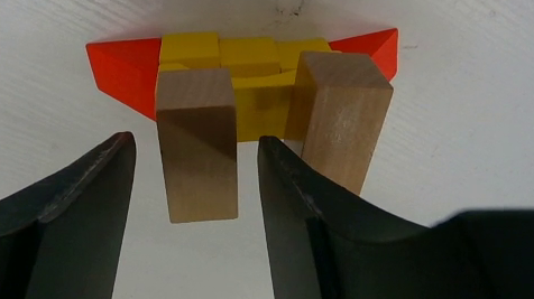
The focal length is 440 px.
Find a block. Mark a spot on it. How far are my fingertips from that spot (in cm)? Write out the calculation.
Where the fingertips would meet: at (195, 143), depth ≈ 14.9 cm
Block: at (195, 97), depth ≈ 13.5 cm
Ahead = object depth - fingertip depth = 13.5 - 14.9 = -1.4 cm
Right of the fingertips ≈ 0.1 cm
Down from the fingertips ≈ -1.6 cm
Total distance = sqrt(ahead^2 + right^2 + down^2) = sqrt((-1.4)^2 + 0.1^2 + (-1.6)^2) = 2.1 cm
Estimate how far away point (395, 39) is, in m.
0.20
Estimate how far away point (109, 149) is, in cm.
12.6
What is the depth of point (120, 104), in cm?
21.7
